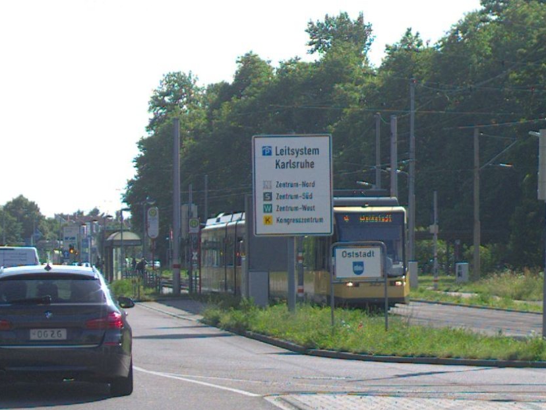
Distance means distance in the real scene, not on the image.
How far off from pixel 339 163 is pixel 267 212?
2.09 m

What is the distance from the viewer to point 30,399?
23.9m

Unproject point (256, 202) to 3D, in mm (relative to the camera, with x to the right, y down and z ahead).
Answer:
(-399, -63, 54001)

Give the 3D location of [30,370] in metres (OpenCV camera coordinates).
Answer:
(-2.56, 1.73, 23.76)

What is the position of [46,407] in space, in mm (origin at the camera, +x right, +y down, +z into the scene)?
(-2291, 2026, 22839)

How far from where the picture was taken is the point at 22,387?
87.3 ft

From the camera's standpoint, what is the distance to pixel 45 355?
23.7 metres

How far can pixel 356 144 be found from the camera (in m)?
53.6

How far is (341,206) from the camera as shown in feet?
177

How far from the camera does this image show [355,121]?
53.9 meters

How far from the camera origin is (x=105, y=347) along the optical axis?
78.2ft

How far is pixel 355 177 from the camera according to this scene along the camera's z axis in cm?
5358

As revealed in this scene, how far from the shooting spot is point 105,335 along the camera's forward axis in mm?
23804

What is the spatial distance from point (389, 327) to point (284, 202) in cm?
1121
